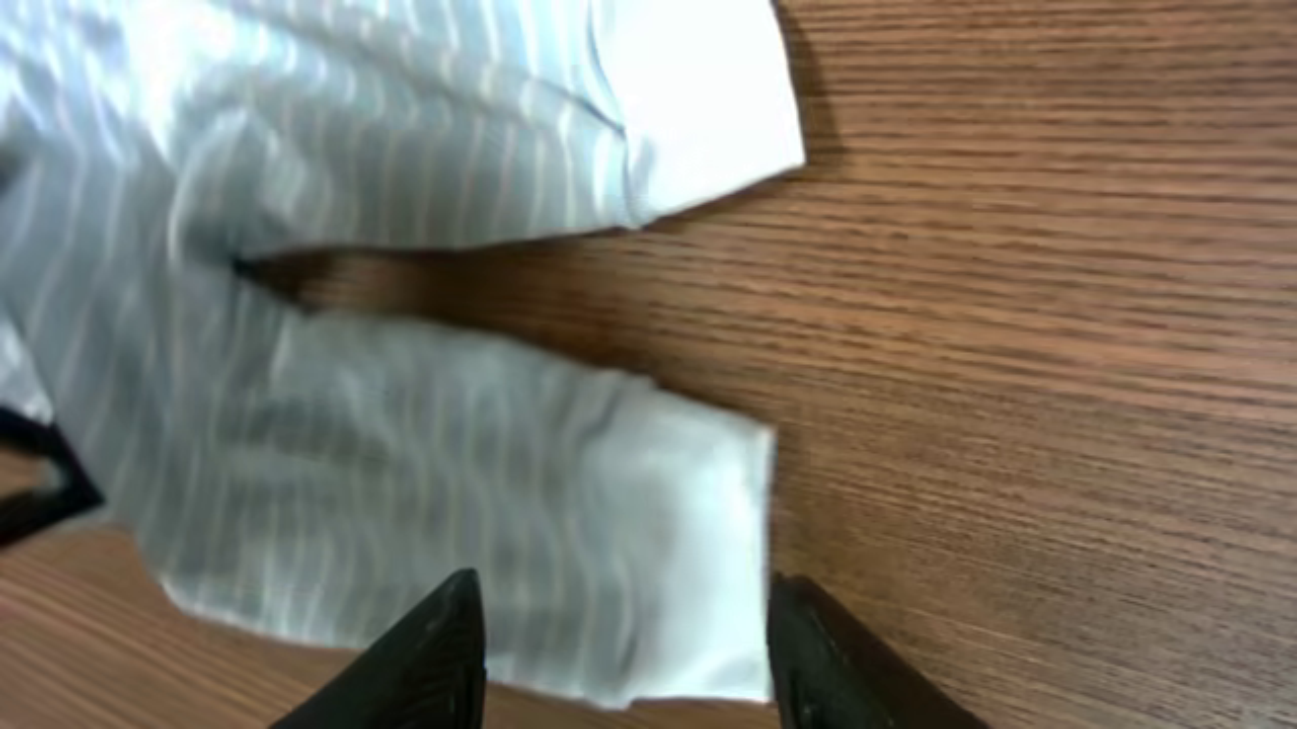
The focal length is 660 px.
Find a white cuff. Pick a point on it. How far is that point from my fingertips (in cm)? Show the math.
Where the fingertips would meet: at (641, 603), depth ≈ 9.5 cm
White cuff: at (692, 53), depth ≈ 13.3 cm
Forward = object depth − fingertip depth = 13.3 − 9.5 = 3.8 cm
Right of the fingertips ≈ 1.0 cm
Down from the fingertips ≈ -9.7 cm
Straight-line distance = √(forward² + right² + down²) = √(3.8² + 1.0² + (-9.7)²) = 10.5 cm
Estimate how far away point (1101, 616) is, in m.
0.12
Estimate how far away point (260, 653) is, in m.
0.22
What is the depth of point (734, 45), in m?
0.13
